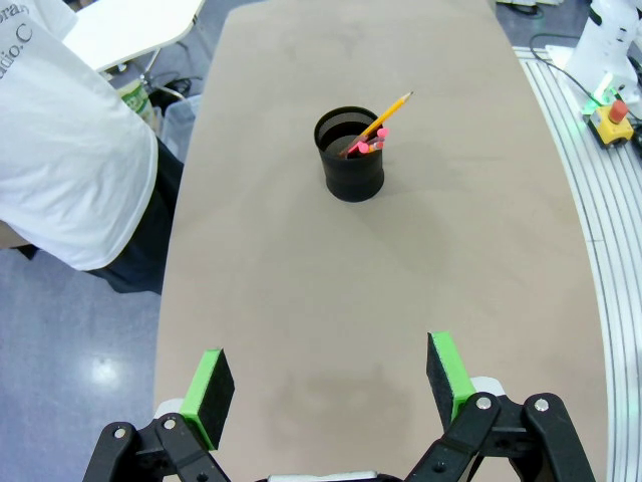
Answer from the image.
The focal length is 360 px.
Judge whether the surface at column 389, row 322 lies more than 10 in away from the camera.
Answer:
Yes
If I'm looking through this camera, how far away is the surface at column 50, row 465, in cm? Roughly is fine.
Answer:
134 cm
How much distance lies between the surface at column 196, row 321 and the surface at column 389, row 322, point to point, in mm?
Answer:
256 mm
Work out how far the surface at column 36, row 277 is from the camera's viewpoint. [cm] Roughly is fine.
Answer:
177 cm
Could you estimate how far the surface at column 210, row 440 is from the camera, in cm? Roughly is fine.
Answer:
11 cm
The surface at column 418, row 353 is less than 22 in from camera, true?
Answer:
Yes
